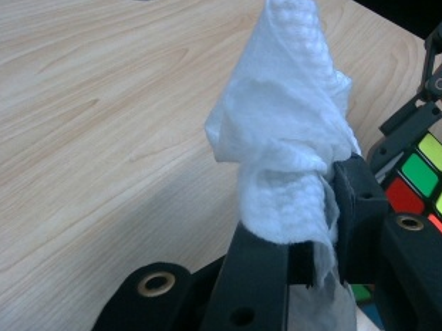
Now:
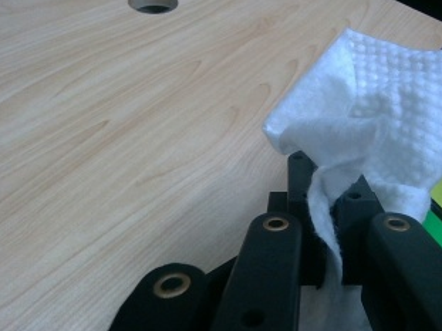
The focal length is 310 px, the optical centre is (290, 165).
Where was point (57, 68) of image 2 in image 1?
[39, 45]
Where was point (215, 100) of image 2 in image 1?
[203, 86]
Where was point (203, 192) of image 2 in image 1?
[197, 170]
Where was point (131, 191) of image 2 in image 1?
[125, 166]
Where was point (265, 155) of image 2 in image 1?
hidden
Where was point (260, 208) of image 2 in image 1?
hidden
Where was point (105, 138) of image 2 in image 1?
[96, 116]
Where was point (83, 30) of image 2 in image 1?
[64, 10]
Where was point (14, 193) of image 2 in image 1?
[3, 165]
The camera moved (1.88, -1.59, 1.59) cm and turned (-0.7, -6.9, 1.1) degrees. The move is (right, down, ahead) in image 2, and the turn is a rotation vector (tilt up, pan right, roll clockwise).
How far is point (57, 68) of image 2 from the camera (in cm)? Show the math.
Same point in image 1: (39, 45)
Lens distortion: small
Without the rotation = (39, 45) rotated by (0.7, 6.9, -1.1) degrees = (93, 55)
Shift in x = 93 - 57 = 36 px
Pixels from centre = 93 - 290 = -197 px
Depth = (focal length * move right - pixels from centre * move ahead) / shift = (310 * 1.88 - (-197) * 1.59) / 36 = (582.8 - (-313.23)) / 36 = 896.03 / 36 = 24.9 cm
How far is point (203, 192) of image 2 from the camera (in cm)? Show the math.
Same point in image 1: (197, 170)
Lens distortion: small
Without the rotation = (197, 170) rotated by (0.7, 6.9, -1.1) degrees = (237, 168)
Shift in x = 237 - 203 = 34 px
Pixels from centre = 237 - 290 = -53 px
Depth = (focal length * move right - pixels from centre * move ahead) / shift = (310 * 1.88 - (-53) * 1.59) / 34 = (582.8 - (-84.27)) / 34 = 667.07 / 34 = 19.6 cm
